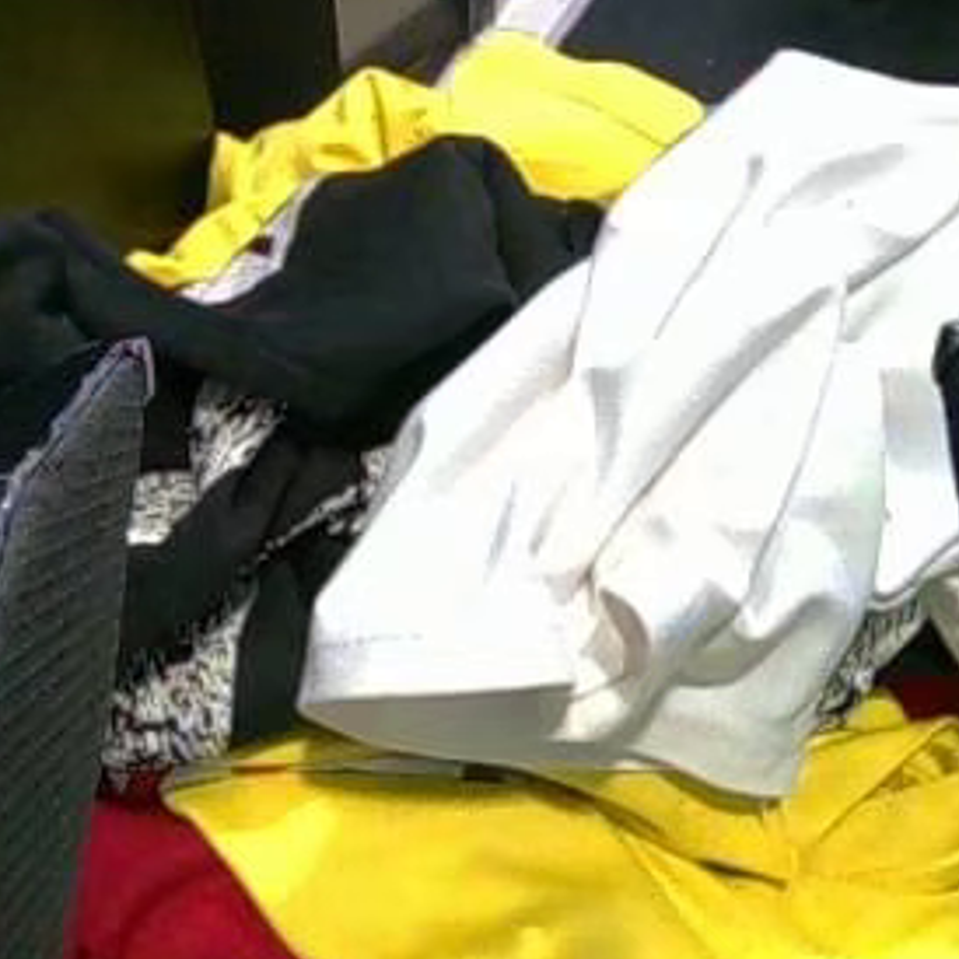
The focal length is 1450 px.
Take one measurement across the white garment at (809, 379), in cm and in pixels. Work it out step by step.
True size ≈ 13.3 cm
Edge pixels: (762, 71), (856, 677)
Size in the image = √((856 − 762)² + (677 − 71)²) = 613 px
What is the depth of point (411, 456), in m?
0.280
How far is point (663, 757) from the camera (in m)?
0.293
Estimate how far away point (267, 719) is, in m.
0.296
